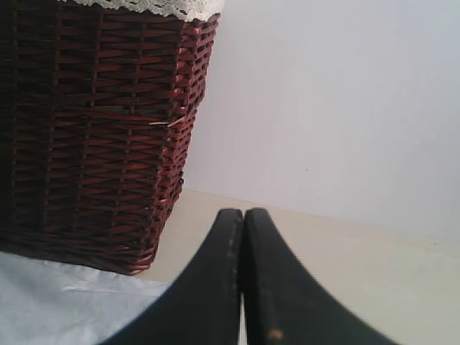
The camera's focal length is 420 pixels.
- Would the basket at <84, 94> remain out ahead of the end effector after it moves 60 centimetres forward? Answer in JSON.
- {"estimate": false}
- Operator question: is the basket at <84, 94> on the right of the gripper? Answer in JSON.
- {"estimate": false}
